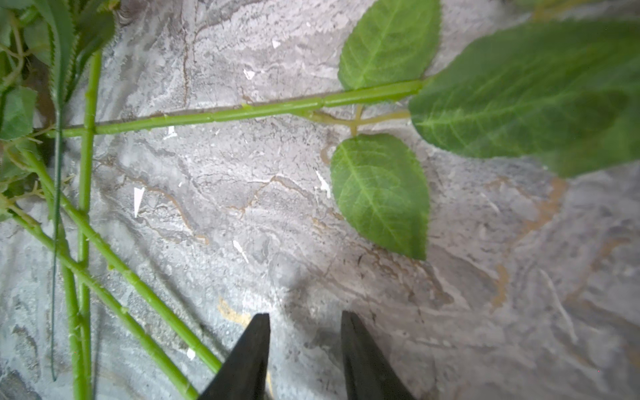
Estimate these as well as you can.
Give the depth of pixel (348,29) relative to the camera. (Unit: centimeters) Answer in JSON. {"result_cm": 10.2}
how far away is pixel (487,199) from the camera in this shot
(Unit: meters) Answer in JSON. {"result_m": 0.083}
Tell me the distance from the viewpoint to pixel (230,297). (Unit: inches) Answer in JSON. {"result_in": 4.8}
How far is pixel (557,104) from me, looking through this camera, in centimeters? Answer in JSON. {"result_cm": 6.5}
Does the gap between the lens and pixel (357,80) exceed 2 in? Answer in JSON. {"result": true}
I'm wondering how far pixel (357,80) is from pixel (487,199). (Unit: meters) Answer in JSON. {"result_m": 0.066}
